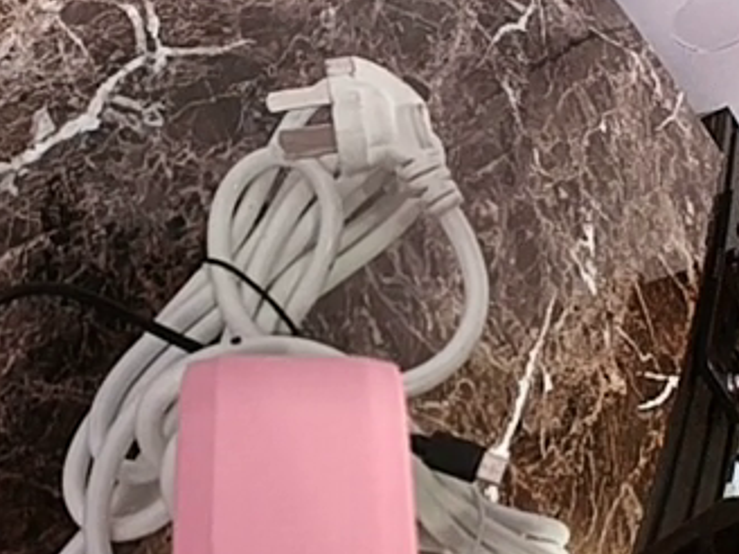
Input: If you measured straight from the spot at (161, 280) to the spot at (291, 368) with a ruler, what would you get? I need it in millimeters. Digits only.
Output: 161
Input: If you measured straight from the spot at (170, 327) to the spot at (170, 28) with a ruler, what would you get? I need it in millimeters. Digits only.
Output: 130
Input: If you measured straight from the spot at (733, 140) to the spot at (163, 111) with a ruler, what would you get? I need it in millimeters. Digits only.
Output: 559
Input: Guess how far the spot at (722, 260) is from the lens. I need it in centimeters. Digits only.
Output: 52.8
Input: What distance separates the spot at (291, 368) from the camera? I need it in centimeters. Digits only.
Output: 10.1
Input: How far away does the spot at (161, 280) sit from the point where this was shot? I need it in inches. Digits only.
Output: 9.9
